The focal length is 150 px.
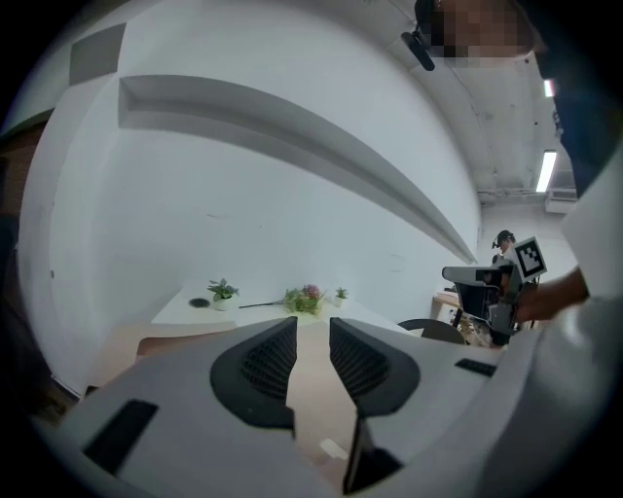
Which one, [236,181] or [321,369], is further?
[236,181]

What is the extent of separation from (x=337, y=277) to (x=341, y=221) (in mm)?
280

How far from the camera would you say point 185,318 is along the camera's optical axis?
11.63 inches

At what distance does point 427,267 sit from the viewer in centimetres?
120.7

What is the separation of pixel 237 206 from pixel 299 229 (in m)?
0.261

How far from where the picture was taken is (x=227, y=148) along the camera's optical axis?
45.4 centimetres

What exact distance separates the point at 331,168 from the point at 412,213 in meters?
0.770

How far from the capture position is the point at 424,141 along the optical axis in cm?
82.8

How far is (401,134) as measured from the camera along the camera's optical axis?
673mm

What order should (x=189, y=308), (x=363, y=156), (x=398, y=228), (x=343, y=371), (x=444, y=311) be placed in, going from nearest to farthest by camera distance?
(x=343, y=371) → (x=189, y=308) → (x=363, y=156) → (x=398, y=228) → (x=444, y=311)

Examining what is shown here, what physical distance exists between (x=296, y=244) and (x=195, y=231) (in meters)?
0.391

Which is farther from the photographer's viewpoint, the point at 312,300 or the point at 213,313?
the point at 312,300

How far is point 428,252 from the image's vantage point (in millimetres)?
1187

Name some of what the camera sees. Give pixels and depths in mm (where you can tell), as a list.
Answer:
- ceiling strip lamp (545, 171)
- long ledge (291, 121): 479 mm
- plain white wall (243, 225): 514 mm

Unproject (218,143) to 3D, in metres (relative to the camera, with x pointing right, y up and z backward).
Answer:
(-0.361, 0.402, -0.436)

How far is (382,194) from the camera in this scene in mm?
828

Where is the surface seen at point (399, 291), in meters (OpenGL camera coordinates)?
(0.656, -0.330, -0.993)

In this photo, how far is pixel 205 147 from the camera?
41.7 centimetres
